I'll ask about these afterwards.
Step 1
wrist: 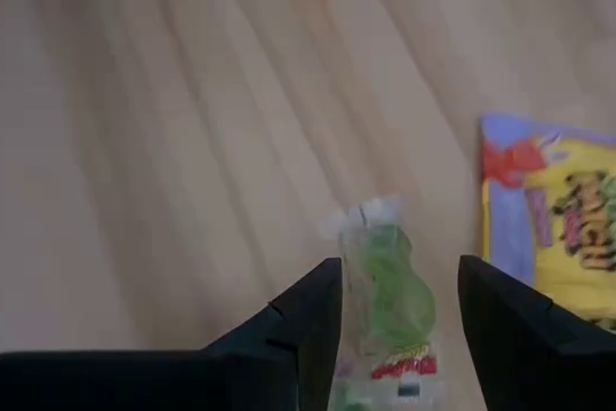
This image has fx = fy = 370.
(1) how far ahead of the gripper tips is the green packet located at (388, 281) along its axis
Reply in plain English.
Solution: About 1.1 inches, forward only.
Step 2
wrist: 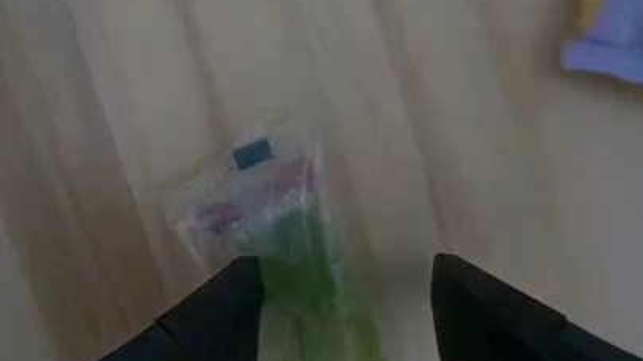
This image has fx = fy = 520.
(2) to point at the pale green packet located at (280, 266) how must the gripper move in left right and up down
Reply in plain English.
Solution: Move 0.5 inches left and 0.0 inches up.
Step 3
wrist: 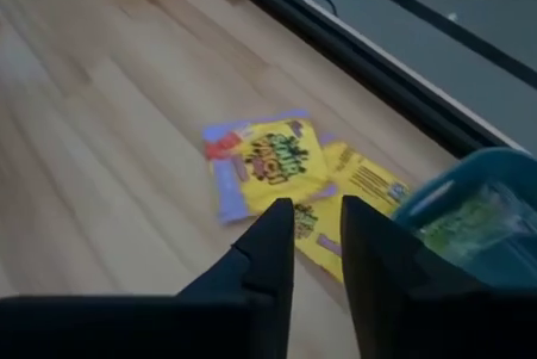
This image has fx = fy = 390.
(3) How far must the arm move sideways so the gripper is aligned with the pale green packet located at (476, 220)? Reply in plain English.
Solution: Should be 3.9 inches right.
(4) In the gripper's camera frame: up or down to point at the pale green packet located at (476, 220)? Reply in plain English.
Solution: Needs to go down.
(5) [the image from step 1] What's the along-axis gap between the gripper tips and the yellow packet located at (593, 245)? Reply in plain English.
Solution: About 1.2 inches, forward only.
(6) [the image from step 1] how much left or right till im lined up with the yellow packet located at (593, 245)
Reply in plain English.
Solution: I'd say 3.1 inches right.
